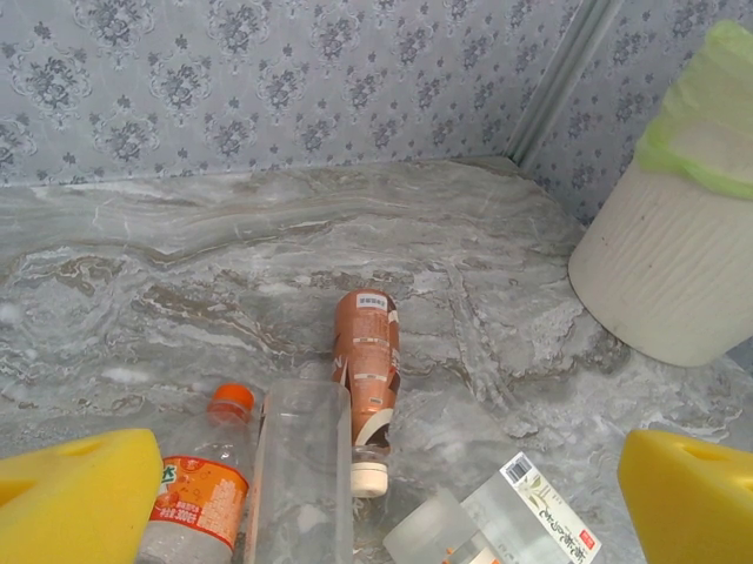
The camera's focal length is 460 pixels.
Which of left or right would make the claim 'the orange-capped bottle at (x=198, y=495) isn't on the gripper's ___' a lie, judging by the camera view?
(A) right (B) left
B
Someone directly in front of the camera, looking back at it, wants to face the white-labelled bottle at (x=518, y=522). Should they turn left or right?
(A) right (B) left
B
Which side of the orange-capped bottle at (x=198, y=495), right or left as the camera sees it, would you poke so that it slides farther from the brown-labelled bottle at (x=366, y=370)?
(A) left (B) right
B
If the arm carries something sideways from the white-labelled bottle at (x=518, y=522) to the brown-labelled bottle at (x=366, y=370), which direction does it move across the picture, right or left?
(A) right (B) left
B
